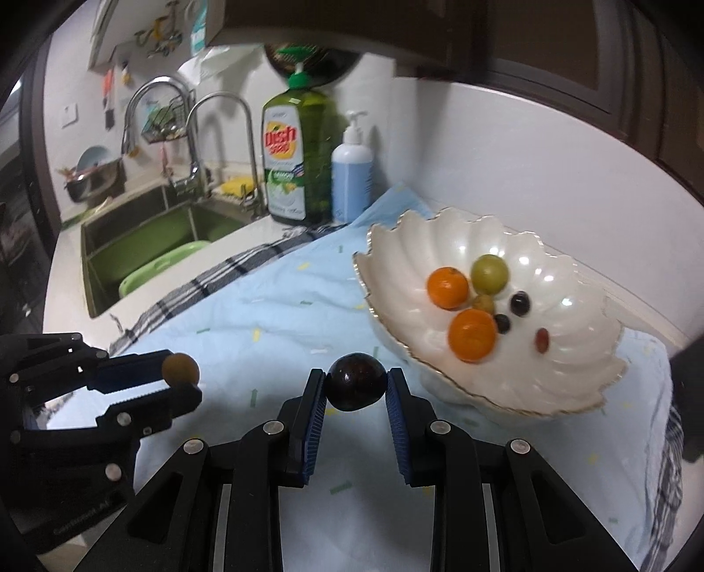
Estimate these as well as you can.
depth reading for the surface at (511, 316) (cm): 26.9
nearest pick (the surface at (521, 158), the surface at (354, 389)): surface at (354, 389)
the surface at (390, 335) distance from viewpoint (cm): 17.1
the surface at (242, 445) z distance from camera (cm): 6.8
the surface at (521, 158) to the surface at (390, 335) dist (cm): 29.4
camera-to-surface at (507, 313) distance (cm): 27.1
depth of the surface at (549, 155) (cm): 23.6
